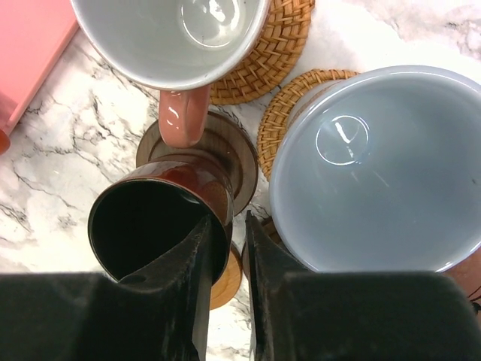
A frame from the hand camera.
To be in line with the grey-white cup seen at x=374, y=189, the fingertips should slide 7.7cm to the right.
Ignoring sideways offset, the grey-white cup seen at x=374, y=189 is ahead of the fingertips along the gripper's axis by 1.7cm.
